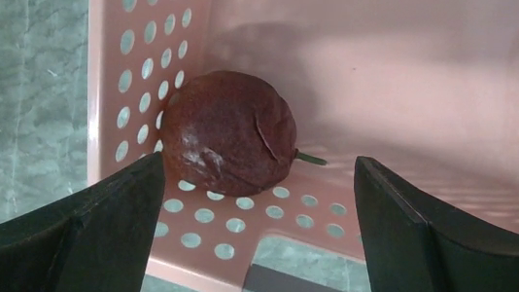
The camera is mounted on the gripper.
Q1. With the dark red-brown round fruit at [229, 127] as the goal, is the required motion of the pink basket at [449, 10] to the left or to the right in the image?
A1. left

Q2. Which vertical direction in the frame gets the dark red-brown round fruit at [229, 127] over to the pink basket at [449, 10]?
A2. up

